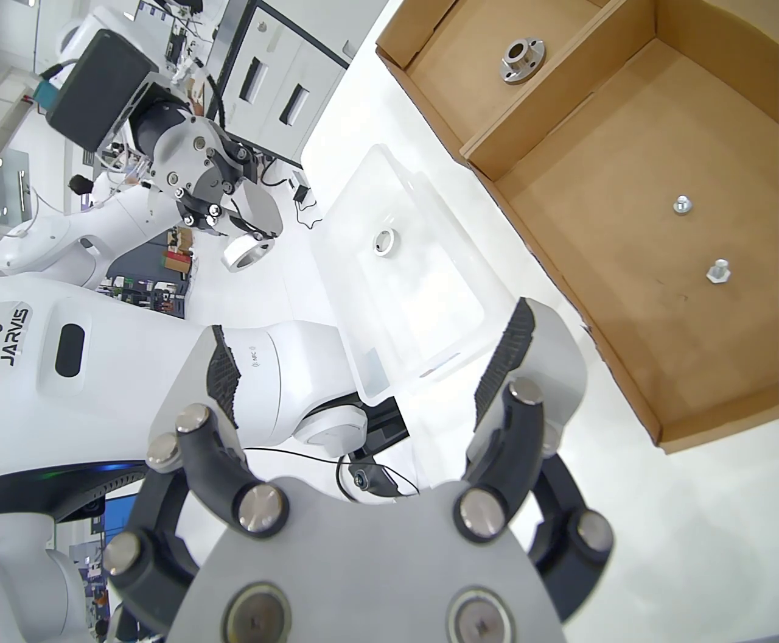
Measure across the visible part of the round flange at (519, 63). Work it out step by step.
Physical span ≈ 6.1 cm
Opposite edges: (507, 83), (536, 37)
Span in pixels = √((536 − 507)² + (83 − 37)²) = 54 px
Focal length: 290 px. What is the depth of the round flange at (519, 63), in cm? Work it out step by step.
Distance = focal length × physical span ÷ span in pixels = 290 × 6.1 ÷ 54 = 32.8 cm
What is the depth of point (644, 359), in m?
0.24
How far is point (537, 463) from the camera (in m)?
0.06
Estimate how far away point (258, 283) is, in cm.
262.9
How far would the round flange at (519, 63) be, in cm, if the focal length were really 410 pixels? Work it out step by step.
Distance = focal length × physical span ÷ span in pixels = 410 × 6.1 ÷ 54 = 46.3 cm
